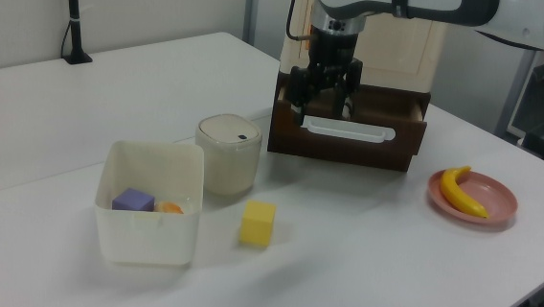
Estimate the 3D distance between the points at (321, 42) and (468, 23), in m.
0.299
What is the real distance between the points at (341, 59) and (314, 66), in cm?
4.5
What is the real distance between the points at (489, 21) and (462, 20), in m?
0.029
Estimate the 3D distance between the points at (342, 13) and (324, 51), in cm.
15.6
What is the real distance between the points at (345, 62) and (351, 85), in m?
0.101
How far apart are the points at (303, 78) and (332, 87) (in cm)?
7.8
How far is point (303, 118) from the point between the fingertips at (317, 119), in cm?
4.9
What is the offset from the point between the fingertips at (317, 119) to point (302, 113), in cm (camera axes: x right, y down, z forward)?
-3.2, -0.5, -4.4
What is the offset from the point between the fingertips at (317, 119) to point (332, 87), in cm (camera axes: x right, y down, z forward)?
2.1, -5.0, -3.7
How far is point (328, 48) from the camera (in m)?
0.925
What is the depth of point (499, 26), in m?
0.653
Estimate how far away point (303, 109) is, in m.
0.982
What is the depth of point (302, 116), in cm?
98.8
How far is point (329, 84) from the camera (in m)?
0.986
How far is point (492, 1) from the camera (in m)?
0.635
